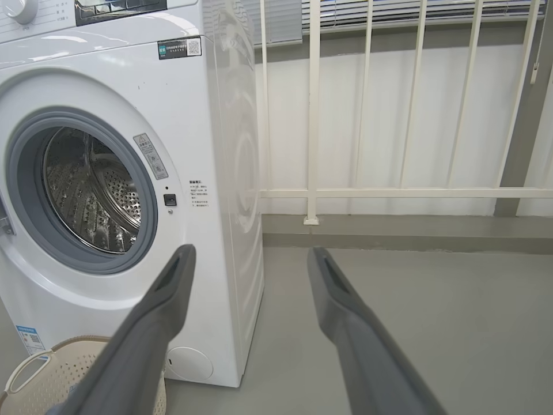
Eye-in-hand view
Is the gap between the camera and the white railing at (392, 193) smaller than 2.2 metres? Yes.
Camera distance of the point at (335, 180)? 1.29 metres.
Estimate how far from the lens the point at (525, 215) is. 1.31 metres.
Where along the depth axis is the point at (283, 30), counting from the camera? 1.01 metres.
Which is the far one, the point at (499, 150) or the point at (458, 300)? The point at (499, 150).
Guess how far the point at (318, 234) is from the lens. 1.26 metres.
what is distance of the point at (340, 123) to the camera 1.20 metres.
